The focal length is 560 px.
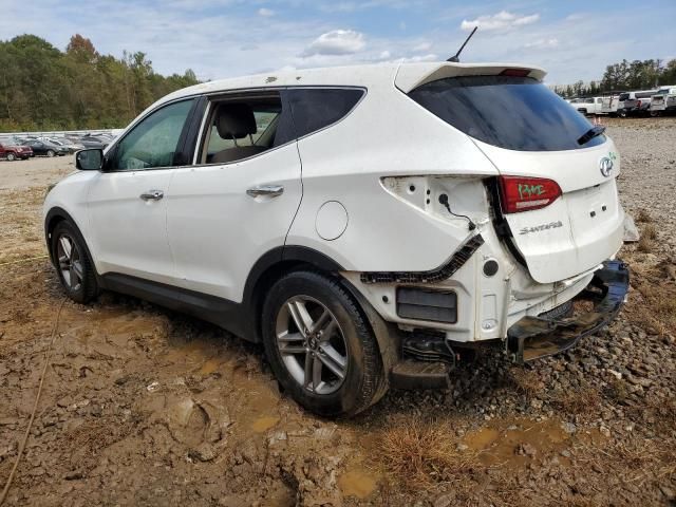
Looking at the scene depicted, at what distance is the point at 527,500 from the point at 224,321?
2.06m

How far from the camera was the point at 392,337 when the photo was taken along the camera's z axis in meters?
2.81

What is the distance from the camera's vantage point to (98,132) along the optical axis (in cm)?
5106

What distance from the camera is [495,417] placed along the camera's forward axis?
121 inches

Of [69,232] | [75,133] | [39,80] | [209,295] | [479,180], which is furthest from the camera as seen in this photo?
[39,80]

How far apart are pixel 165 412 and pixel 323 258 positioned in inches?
53.9

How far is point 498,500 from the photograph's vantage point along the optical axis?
242cm

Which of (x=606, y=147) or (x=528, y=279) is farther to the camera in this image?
(x=606, y=147)

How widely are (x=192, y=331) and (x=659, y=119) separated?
38.0 metres

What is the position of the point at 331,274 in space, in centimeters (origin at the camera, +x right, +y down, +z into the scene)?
(-4, 11, 291)

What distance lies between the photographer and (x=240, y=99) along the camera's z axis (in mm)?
3662

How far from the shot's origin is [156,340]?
434 cm

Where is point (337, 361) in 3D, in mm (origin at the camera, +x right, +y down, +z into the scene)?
(-3, 579, 2980)

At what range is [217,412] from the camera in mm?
3268

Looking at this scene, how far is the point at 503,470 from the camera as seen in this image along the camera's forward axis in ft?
8.59

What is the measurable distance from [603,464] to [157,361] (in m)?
2.91

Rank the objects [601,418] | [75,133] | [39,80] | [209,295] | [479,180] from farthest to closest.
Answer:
[39,80]
[75,133]
[209,295]
[601,418]
[479,180]

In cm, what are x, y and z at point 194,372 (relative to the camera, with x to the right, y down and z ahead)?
(-98, 81, 381)

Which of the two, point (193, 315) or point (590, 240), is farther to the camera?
point (193, 315)

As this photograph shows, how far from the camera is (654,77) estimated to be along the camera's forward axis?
6391cm

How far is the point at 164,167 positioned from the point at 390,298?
2.10m

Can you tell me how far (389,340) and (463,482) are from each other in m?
0.73

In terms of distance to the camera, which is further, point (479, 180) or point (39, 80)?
point (39, 80)
